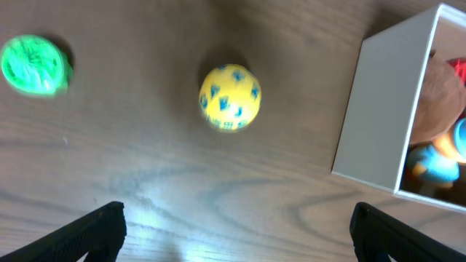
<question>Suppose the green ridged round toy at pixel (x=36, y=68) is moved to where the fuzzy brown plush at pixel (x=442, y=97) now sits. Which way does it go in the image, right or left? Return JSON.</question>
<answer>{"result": "right"}</answer>
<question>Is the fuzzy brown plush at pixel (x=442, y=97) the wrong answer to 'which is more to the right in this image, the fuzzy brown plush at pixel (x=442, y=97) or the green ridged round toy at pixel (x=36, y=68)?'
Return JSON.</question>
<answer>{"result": "no"}</answer>
